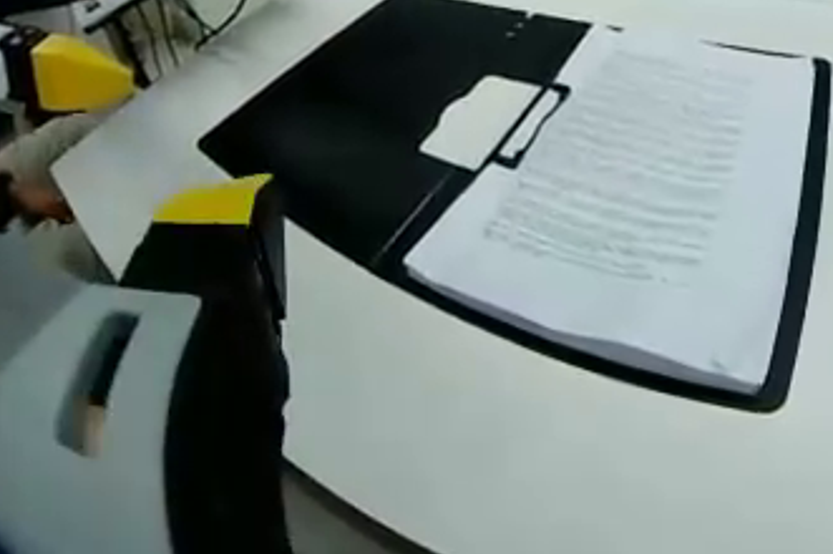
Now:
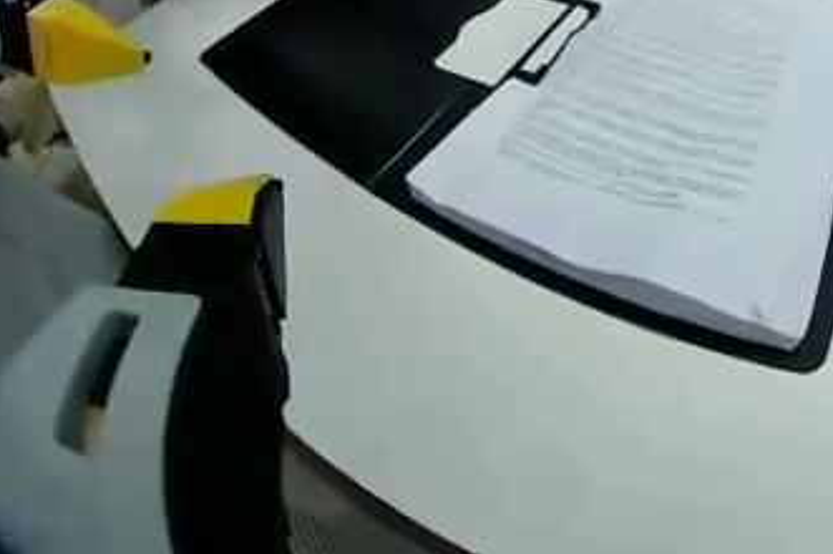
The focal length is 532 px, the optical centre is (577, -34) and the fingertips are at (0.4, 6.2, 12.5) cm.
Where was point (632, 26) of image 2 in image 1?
[600, 107]
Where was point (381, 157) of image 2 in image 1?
[379, 240]
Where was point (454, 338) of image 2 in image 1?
[456, 397]
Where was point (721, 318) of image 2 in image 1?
[687, 370]
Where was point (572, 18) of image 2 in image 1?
[544, 102]
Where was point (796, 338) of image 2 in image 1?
[756, 384]
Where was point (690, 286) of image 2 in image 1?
[658, 345]
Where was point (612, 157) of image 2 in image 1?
[585, 234]
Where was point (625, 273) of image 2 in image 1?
[601, 336]
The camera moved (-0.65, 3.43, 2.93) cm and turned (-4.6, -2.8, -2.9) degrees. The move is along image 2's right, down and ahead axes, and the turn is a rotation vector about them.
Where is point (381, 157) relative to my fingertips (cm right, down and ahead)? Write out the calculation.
Match in image 1: (379, 240)
Lens distortion: too large to triangulate
Estimated depth ~ 28.8 cm
Right of the camera ~ -11.7 cm
Down from the camera ~ 11.4 cm
Offset = (right, down, depth) - fingertips = (-11.7, 11.4, 28.8) - (0.4, 6.2, 12.5) = (-12.1, 5.2, 16.3) cm
If I closed now, would that point be between the fingertips? no
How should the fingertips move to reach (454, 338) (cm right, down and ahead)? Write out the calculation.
Match in image 1: (456, 397)
Lens distortion: too large to triangulate
Estimated depth ~ 19.2 cm
Right of the camera ~ -5.5 cm
Down from the camera ~ 16.7 cm
Offset = (right, down, depth) - fingertips = (-5.5, 16.7, 19.2) - (0.4, 6.2, 12.5) = (-5.9, 10.5, 6.7) cm
If I closed now, would that point be between the fingertips? no
